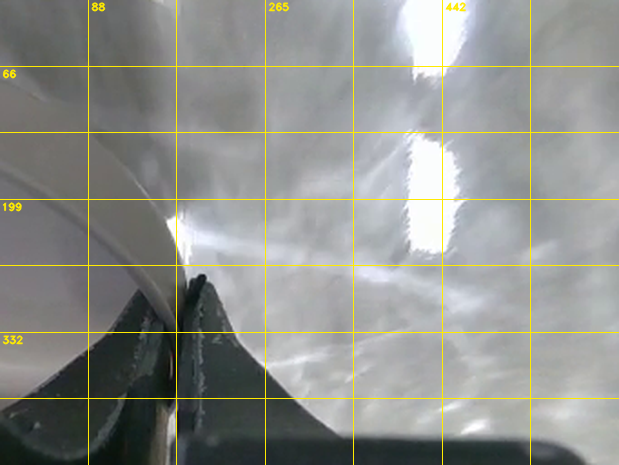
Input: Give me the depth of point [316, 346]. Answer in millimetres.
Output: 232 mm
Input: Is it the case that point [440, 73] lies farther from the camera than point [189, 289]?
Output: yep
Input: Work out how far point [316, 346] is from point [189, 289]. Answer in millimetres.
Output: 101 mm
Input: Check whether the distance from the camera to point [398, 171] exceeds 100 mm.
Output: yep
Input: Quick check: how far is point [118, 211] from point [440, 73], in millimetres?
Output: 115 mm
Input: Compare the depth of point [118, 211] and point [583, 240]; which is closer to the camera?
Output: point [118, 211]
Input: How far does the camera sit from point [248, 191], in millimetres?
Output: 210 mm
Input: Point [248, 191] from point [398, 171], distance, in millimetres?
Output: 44 mm
